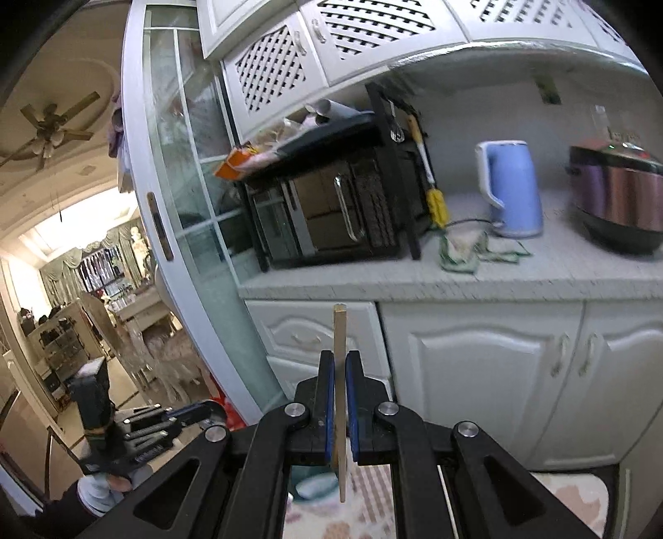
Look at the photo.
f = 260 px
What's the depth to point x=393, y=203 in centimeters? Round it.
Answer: About 52 cm
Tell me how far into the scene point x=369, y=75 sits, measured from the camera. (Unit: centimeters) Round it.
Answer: About 44 cm
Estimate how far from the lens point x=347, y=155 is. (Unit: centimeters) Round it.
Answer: About 52 cm
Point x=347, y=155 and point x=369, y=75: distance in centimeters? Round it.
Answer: About 23 cm
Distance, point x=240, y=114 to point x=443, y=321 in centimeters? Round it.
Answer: About 90 cm
